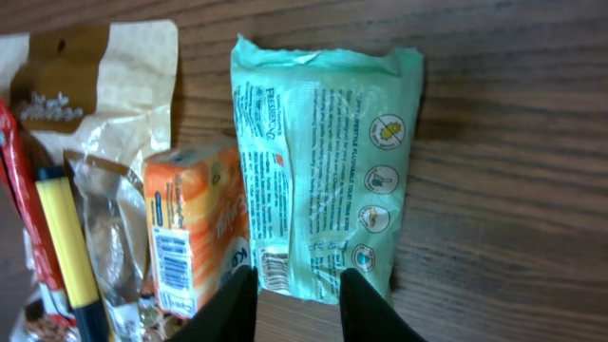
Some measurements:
Which side of the teal packet located at (326, 103) needs a block so the orange plastic-wrapped packet located at (193, 179) can't slide sideways into it, left or right, from the camera's view?
Answer: left
If the orange plastic-wrapped packet located at (193, 179) and the teal packet located at (326, 103) traded places in a tray, with the orange plastic-wrapped packet located at (193, 179) moving to where the teal packet located at (326, 103) is, which way in the image would the orange plastic-wrapped packet located at (193, 179) move, right or left?
Answer: right
